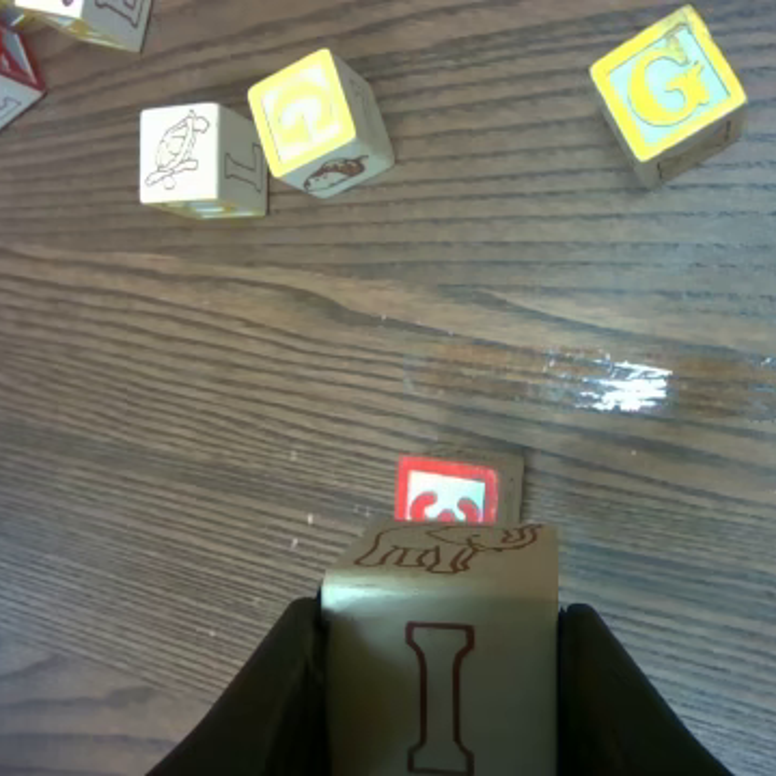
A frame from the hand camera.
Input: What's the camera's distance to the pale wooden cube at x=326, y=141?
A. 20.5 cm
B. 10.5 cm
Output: A
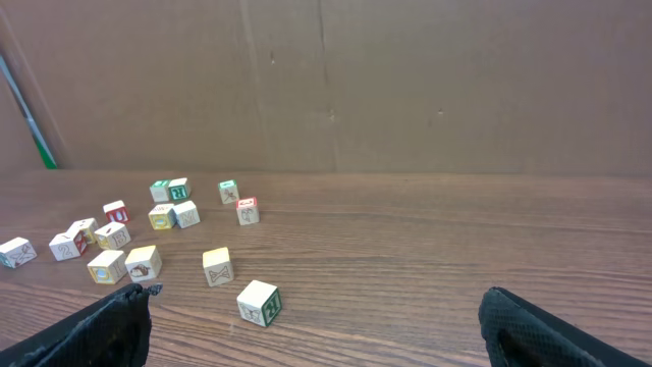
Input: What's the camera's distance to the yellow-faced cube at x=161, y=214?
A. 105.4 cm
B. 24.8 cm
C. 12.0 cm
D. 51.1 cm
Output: D
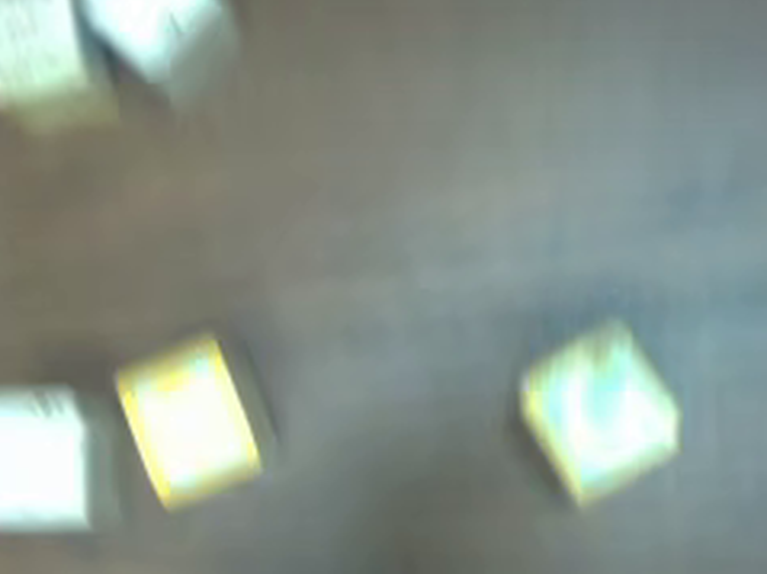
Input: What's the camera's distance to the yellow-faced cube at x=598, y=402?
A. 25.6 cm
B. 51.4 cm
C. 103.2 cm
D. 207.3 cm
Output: A
